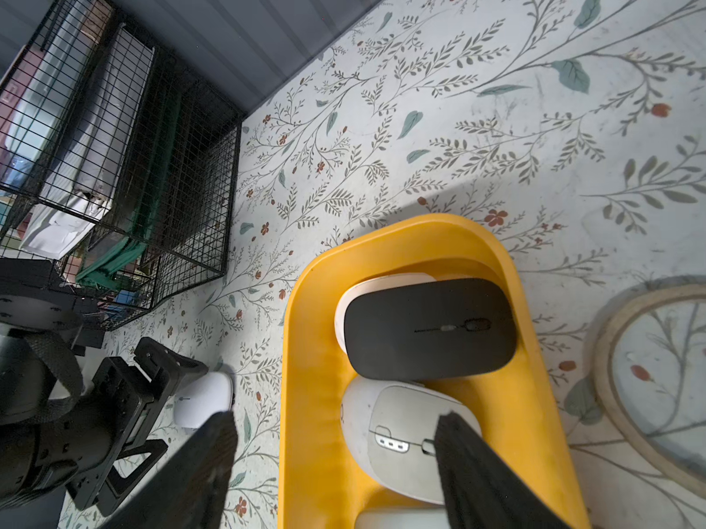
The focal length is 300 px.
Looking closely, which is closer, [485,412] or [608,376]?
[608,376]

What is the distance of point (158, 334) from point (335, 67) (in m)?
0.47

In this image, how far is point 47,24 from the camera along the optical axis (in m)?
0.30

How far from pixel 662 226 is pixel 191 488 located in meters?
0.25

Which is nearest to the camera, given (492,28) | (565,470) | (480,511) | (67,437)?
(480,511)

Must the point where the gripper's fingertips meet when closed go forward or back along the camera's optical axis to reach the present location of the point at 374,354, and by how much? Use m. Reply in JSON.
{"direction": "forward", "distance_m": 0.109}

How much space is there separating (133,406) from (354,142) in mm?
326

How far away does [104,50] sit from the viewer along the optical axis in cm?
35.1

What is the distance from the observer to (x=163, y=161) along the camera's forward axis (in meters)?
0.41

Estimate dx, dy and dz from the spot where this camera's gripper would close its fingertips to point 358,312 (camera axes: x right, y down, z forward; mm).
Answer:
(8, -17, 119)

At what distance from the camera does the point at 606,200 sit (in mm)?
198

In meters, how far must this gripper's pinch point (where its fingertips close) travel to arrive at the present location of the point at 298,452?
0.14

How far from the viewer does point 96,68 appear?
0.34 metres

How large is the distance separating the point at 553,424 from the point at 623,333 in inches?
3.42

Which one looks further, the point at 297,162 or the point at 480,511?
the point at 297,162

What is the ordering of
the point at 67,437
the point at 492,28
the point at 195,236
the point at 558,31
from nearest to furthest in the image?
the point at 67,437 < the point at 558,31 < the point at 492,28 < the point at 195,236

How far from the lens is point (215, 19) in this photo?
41.4cm

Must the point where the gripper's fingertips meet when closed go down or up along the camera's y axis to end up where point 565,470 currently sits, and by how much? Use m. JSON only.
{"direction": "down", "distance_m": 0.028}

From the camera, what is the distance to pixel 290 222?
0.37 metres

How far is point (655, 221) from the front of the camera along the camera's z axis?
18.3cm

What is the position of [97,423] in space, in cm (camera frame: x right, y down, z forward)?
(-21.0, 12.2, 23.4)

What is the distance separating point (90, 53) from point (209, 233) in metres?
0.25

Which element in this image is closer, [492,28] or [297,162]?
[492,28]

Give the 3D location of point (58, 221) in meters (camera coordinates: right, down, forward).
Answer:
(-0.341, -0.046, 0.323)

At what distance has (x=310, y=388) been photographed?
23.3cm

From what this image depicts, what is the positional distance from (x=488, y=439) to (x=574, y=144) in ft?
0.65

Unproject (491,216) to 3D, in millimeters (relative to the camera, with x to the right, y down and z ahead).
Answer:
(106, -35, 235)
